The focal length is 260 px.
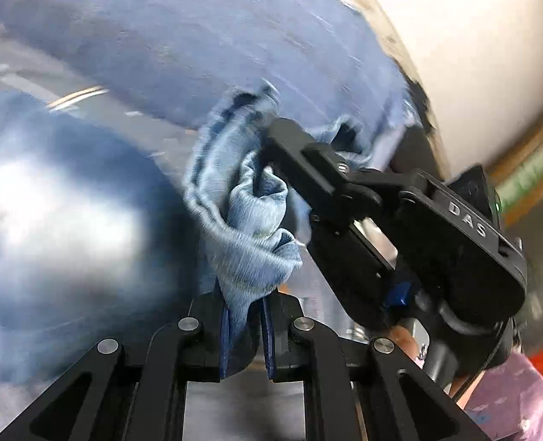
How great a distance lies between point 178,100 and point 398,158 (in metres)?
0.720

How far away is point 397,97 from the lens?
597mm

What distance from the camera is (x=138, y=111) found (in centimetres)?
36.9

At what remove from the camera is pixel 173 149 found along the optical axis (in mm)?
358

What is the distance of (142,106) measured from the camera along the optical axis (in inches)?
14.49

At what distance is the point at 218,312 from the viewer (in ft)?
0.284

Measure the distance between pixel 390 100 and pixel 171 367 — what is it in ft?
2.373

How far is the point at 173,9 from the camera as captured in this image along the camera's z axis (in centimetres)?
28.6

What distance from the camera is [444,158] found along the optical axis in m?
1.180

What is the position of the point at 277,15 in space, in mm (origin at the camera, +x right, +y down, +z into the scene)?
(21, -365, 363)

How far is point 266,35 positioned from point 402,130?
0.468 m

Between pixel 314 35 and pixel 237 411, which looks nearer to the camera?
pixel 237 411

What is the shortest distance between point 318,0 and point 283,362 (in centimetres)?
57.3

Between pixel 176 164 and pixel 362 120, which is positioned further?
pixel 362 120

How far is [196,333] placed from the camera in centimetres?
7.3

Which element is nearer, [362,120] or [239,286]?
[239,286]

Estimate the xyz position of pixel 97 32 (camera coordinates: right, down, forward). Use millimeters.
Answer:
(-255, -288, 252)
